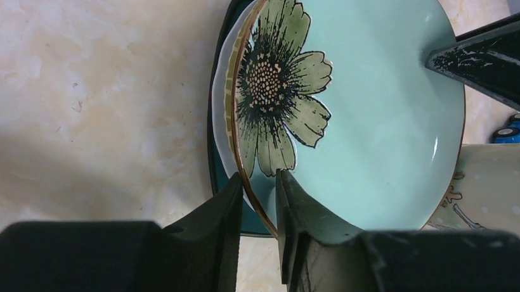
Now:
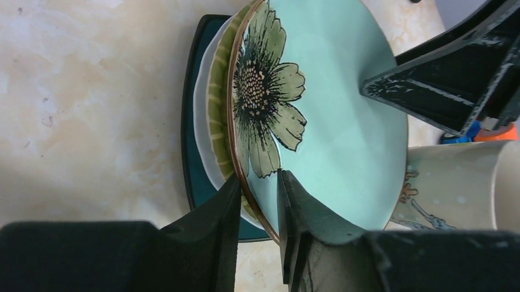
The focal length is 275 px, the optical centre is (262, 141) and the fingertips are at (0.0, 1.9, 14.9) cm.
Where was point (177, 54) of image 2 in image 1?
[205, 39]
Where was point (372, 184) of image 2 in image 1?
[410, 184]
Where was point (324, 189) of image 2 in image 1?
[347, 187]
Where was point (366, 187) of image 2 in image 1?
[401, 186]
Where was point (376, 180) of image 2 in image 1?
[414, 180]
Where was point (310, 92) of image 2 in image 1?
[338, 81]
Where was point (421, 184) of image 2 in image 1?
[467, 187]
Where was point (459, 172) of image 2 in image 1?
[516, 178]
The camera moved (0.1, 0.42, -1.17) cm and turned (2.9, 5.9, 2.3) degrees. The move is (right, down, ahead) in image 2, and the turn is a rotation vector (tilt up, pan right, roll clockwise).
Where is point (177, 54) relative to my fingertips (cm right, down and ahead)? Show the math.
Same point in image 1: (205, 39)
Lens distortion: small
Corrected for the turn = (205, 39) rotated by (-2.9, -5.9, -2.3) degrees = (172, 55)
Parallax in x = 172 - 177 = -5 px, too small to triangulate
Depth by eye: about 21.5 cm
Right of the camera = (x - centre x) * depth / focal length = (177 - 262) * 21.5 / 275 = -6.6 cm
Down from the camera = (y - centre y) * depth / focal length = (54 - 141) * 21.5 / 275 = -6.8 cm
Offset = (right, down, depth) - fingertips = (-6.6, -6.8, 21.5) - (0.0, 1.9, 14.9) = (-6.6, -8.7, 6.6) cm
Would closing now pinch that exact spot? no
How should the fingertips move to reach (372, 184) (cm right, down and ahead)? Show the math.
Same point in image 1: (410, 184)
Lens distortion: small
Corrected for the turn = (410, 184) rotated by (-2.9, -5.9, -2.3) degrees = (378, 191)
Parallax in y = 191 - 184 = 7 px, too small to triangulate
Depth by eye: about 22.7 cm
Right of the camera = (x - centre x) * depth / focal length = (372 - 262) * 22.7 / 275 = 9.1 cm
Down from the camera = (y - centre y) * depth / focal length = (184 - 141) * 22.7 / 275 = 3.5 cm
Offset = (right, down, depth) - fingertips = (9.1, 3.5, 22.7) - (0.0, 1.9, 14.9) = (9.1, 1.6, 7.8) cm
Would closing now pinch that exact spot? no
